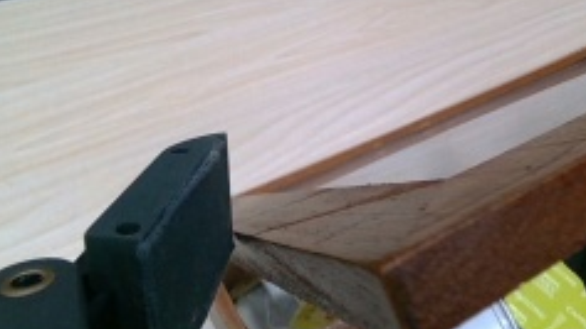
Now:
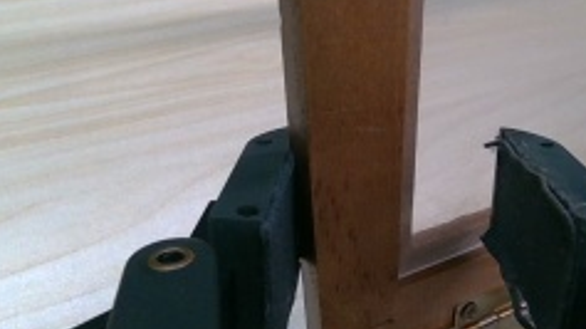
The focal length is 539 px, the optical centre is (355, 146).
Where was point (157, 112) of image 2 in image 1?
[116, 138]
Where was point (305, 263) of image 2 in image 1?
on the gripper
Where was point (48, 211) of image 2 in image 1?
[55, 200]
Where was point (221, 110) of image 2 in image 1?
[156, 131]
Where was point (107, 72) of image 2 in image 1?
[84, 119]
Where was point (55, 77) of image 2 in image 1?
[53, 127]
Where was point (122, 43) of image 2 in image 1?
[92, 100]
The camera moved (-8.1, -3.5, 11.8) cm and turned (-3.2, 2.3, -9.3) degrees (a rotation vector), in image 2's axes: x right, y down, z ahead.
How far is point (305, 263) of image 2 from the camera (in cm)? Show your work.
Match in image 1: it moves with the camera, so can't triangulate
Depth ≈ 9.2 cm
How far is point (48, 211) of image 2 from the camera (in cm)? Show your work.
Match in image 1: (55, 200)
Lens distortion: small
With the camera's turn undone = (55, 200) rotated by (3.2, -2.3, 9.3) degrees = (24, 119)
Parallax in y = 119 − 211 = -92 px
Pixels from centre = 119 − 146 = -27 px
Depth = (focal length × move down − pixels from centre × move ahead) / parallax = (539 × (-3.5) − (-27) × 11.8) / (-92) = (-1886.5 − (-318.6)) / (-92) = -1567.9 / (-92) = 17.0 cm
